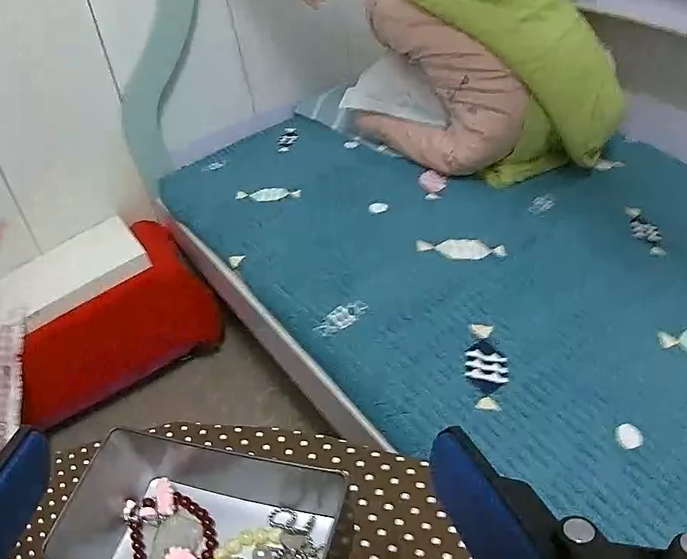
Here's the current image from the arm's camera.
From where this photo was taken, how far away is pixel column 103, row 356, in cm? 110.2cm
Which has more distance from the camera: pixel column 255, row 214 or pixel column 488, row 308? pixel column 255, row 214
Verify: pixel column 452, row 38 has smaller depth from the camera than pixel column 603, row 306. nope
